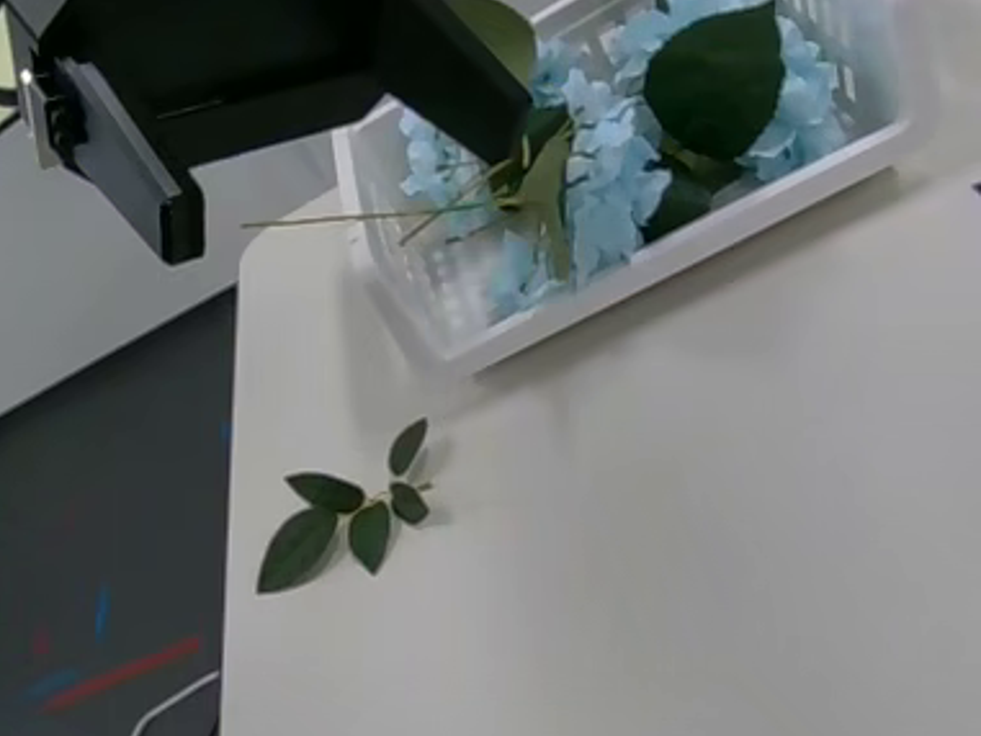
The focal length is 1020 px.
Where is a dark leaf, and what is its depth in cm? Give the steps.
Pixel: (722, 86)
Endpoints: (652, 105), (784, 72)
Span in pixels = √((784 − 652)² + (105 − 72)²) = 136 px
Real span ≈ 8.1 cm
Distance from the camera = focal length × real span ÷ span in pixels = 1020 × 8.1 ÷ 136 = 60.8 cm
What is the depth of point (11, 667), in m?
2.26
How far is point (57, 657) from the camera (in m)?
2.19
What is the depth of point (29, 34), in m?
0.26
